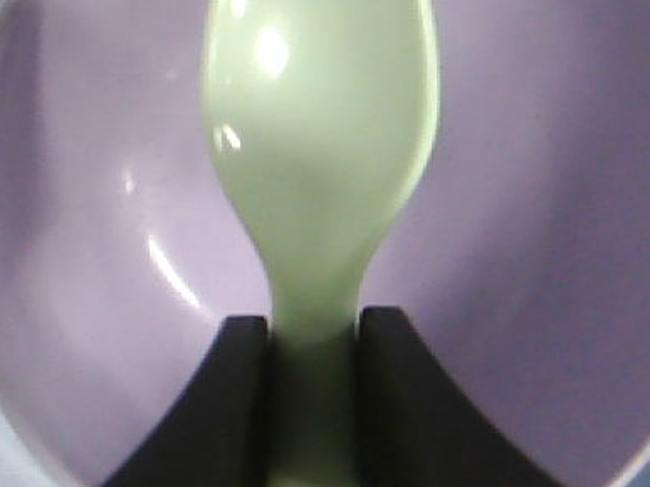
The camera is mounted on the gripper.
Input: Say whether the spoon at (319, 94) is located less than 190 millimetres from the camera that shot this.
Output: Yes.
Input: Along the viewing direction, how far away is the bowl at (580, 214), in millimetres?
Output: 179
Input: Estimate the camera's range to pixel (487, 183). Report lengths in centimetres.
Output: 19.5
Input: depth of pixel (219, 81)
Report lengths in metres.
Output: 0.123
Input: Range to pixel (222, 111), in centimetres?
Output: 12.4
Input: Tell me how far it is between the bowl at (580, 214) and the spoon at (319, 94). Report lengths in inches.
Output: 3.2
